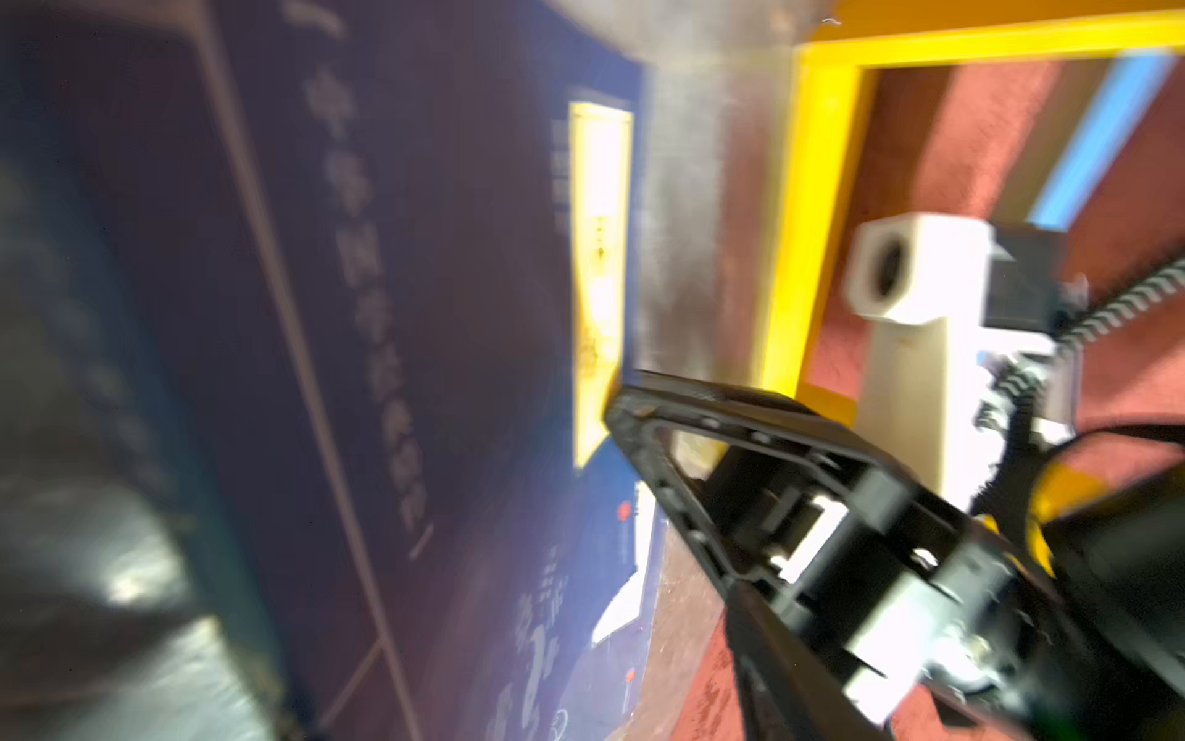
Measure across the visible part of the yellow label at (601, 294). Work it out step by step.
True size ≈ 11.3 cm
Opposite edges: (601, 105), (601, 442)
Apparent size = 442 - 105 = 337 px
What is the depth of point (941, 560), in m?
0.110
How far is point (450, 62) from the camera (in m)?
0.080
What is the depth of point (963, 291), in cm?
13.1
